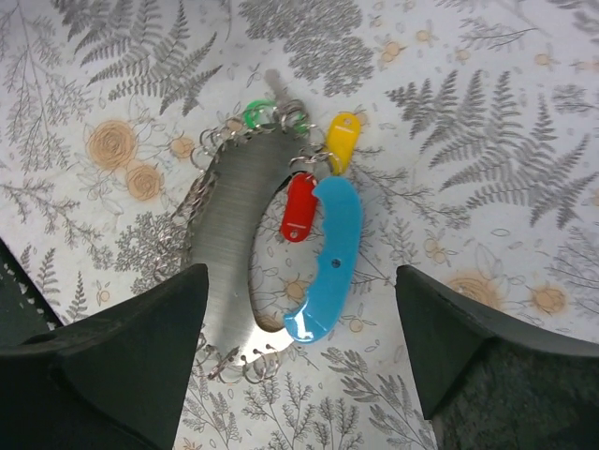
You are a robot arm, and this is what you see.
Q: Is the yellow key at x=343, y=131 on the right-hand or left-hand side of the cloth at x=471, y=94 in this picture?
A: left
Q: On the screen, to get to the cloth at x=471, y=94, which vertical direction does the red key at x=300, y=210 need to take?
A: up
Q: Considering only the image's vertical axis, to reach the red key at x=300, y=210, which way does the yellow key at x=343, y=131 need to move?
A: down
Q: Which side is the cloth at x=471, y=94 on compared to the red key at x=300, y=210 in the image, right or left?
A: right
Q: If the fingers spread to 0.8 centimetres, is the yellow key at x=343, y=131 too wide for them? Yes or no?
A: Yes
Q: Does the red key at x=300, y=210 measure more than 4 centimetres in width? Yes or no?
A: No
